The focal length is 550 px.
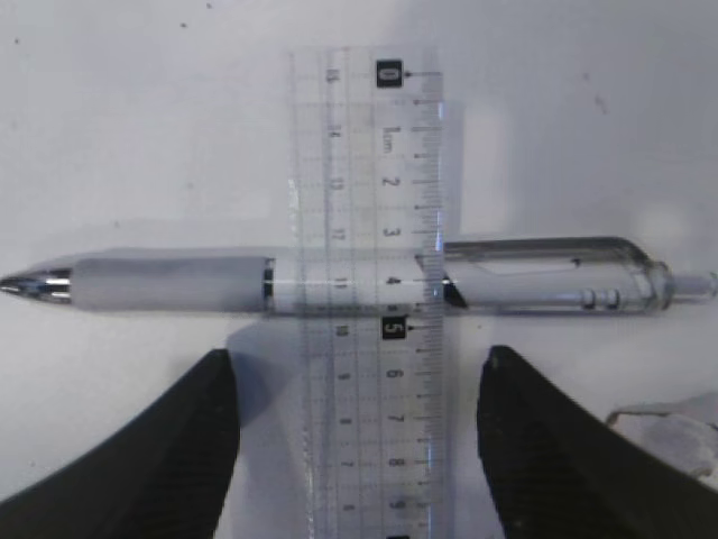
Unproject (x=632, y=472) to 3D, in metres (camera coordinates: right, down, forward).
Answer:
(0.035, 0.029, 0.072)

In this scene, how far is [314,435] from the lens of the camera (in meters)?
0.123

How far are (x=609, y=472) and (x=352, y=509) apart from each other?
2.74 inches

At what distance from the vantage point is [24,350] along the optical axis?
0.121 m

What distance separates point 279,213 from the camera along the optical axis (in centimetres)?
12.0

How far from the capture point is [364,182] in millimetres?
118

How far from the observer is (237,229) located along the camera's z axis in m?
0.120

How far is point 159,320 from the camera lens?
0.399ft

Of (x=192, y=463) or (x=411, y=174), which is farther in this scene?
(x=411, y=174)

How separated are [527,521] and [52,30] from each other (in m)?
0.132

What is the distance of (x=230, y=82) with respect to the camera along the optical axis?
0.386 feet

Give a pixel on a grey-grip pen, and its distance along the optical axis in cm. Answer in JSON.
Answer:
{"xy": [168, 282], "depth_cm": 11.2}

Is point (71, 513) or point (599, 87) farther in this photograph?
point (599, 87)

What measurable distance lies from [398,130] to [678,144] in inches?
2.45

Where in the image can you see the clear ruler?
[365, 292]

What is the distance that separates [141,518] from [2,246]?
7.7cm

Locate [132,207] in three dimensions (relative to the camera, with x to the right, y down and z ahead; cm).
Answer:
(-4.9, -0.9, 11.9)

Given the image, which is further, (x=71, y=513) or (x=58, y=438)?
(x=58, y=438)

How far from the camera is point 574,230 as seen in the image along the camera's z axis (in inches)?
4.85
